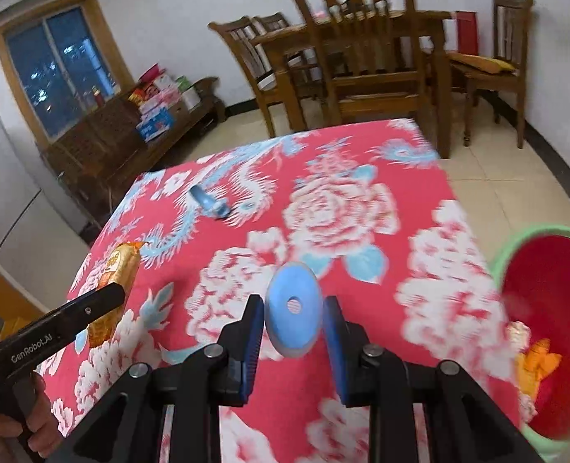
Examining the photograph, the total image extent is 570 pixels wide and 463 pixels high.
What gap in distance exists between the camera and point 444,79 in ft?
2.543

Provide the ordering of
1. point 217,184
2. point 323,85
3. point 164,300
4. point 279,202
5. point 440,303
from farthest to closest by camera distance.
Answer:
1. point 323,85
2. point 217,184
3. point 279,202
4. point 164,300
5. point 440,303

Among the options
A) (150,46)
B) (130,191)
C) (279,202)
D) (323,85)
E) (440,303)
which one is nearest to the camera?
(440,303)

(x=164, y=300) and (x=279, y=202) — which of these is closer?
(x=164, y=300)

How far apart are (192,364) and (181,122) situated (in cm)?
236.4

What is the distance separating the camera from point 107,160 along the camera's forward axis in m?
1.734

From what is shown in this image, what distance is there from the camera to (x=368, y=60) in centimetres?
69.6

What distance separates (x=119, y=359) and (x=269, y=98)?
140.5 cm

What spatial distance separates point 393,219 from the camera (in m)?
0.220

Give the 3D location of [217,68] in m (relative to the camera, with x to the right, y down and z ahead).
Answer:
(-0.708, -1.676, 2.154)

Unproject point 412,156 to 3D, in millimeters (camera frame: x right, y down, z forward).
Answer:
(157, -94, 277)

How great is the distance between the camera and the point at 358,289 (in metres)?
0.183

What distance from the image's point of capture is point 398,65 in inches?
28.20

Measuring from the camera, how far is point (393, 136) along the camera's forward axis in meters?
0.321

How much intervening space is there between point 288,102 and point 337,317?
1.152 m

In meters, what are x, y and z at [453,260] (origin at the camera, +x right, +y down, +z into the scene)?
(0.133, 0.023, 0.169)

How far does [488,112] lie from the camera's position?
1261mm

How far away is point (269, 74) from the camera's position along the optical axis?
4.542 feet

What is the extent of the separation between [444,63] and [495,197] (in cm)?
61.1

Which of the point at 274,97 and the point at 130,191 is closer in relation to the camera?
the point at 130,191

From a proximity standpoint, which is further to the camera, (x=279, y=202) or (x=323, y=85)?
(x=323, y=85)

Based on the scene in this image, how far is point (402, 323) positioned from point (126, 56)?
10.761 feet

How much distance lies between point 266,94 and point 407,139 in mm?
1203
